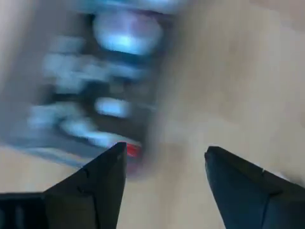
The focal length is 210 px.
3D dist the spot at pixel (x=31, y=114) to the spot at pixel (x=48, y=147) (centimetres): 4.9
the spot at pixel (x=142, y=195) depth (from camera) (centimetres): 25.0
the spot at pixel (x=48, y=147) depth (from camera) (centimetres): 25.1
